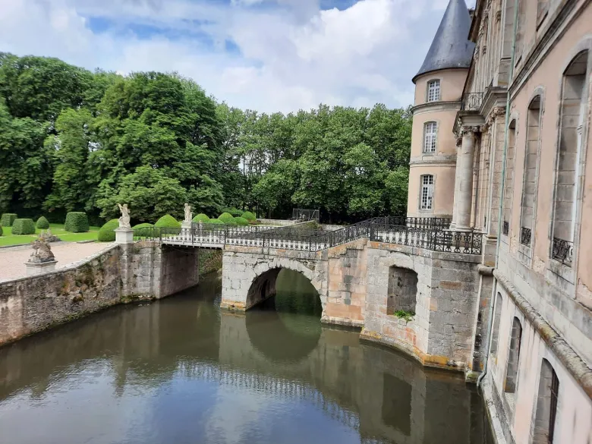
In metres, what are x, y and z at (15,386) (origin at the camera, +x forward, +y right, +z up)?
(11.06, -7.57, -4.45)

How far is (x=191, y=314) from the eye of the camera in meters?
18.0

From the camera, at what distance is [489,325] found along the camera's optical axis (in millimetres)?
10266

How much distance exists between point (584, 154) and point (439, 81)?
15.0m

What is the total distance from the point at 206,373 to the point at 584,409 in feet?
33.9

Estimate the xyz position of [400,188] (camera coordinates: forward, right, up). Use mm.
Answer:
(31000, 7896, 2527)

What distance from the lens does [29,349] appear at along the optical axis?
1326cm

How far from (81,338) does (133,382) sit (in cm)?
429

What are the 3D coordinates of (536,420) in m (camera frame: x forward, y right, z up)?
(5.91, 3.47, -2.86)

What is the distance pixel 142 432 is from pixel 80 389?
306 centimetres

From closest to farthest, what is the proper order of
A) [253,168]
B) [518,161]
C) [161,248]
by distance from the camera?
1. [518,161]
2. [161,248]
3. [253,168]

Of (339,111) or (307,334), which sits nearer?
(307,334)

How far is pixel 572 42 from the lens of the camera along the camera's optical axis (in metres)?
5.31

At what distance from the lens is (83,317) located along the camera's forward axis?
1641 centimetres

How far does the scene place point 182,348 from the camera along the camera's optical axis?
14289 millimetres

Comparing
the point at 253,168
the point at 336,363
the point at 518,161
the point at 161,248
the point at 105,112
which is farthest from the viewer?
the point at 253,168

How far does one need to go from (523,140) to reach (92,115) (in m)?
31.7

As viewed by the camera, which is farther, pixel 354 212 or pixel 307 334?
pixel 354 212

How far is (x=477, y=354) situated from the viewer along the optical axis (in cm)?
1137

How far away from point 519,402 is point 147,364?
1042 cm

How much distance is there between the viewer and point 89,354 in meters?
13.4

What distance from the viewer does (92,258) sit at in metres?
17.2

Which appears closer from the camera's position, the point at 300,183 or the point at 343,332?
the point at 343,332
